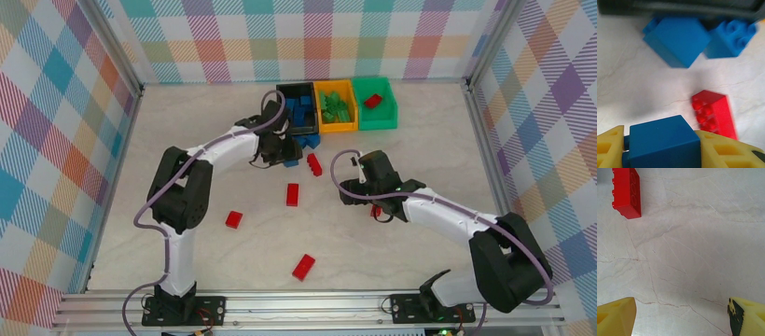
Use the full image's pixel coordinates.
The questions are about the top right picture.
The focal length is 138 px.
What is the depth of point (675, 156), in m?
0.071
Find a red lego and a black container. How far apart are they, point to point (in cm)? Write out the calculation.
Red lego: pixel (714, 113), depth ~ 12.0 cm
Black container: pixel (674, 7), depth ~ 7.8 cm
Offset in the image plane ~ 8.0 cm
Depth offset = 12.0 - 7.8 = 4.2 cm
Total distance = sqrt(offset in the image plane**2 + depth offset**2) = sqrt(8.0**2 + 4.2**2) = 9.0 cm
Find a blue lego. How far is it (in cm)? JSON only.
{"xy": [663, 143], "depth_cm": 7.1}
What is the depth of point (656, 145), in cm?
7.0
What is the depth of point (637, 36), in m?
0.118
